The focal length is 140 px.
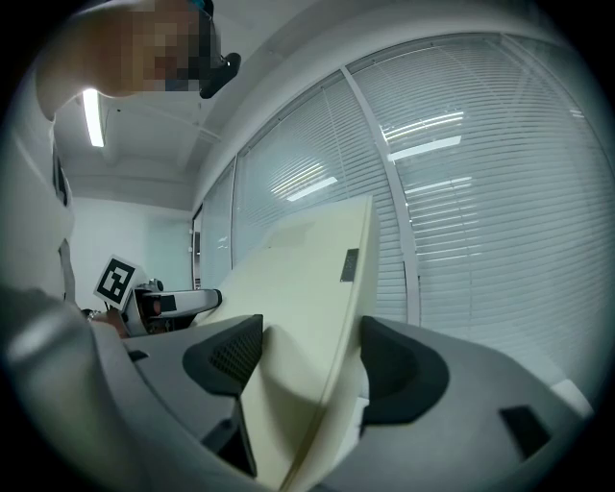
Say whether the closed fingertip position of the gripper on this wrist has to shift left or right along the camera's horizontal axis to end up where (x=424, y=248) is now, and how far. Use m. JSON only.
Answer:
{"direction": "right", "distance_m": 0.323}

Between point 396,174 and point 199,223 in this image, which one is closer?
point 396,174

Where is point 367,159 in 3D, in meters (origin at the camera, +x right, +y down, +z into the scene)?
(0.208, -0.304, 0.456)

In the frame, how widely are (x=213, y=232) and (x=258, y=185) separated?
2.748 feet

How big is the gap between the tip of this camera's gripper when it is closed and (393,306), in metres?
0.404

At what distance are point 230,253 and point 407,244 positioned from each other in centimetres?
109.7

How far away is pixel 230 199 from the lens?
3.661ft

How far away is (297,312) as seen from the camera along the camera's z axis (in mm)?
97

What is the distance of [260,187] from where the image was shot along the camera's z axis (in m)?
0.847

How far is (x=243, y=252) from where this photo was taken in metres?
0.904

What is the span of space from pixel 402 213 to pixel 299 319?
1.321 ft

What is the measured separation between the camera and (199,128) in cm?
128.0

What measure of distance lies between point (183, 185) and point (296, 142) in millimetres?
2951

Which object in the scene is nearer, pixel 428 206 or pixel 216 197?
pixel 428 206

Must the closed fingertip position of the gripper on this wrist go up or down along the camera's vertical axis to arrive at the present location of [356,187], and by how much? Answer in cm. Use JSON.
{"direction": "up", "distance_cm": 25.5}

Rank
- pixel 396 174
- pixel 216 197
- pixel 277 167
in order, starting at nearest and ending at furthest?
pixel 396 174 → pixel 277 167 → pixel 216 197

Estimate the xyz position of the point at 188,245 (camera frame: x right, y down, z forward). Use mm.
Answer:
(-2211, 10, 2221)

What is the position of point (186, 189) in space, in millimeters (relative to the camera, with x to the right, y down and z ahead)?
(-2440, -1103, 2289)

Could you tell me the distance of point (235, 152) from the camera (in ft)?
3.753

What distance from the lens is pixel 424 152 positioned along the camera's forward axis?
0.332 meters

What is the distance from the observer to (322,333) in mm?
78

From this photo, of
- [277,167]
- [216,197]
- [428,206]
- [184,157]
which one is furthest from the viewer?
[184,157]

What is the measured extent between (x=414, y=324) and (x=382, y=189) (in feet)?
1.348

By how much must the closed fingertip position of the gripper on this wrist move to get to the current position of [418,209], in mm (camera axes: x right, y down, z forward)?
(317, -153, 244)

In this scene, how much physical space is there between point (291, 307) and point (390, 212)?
0.430 metres

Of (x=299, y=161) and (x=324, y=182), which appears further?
(x=299, y=161)

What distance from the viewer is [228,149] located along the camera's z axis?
131.7 centimetres
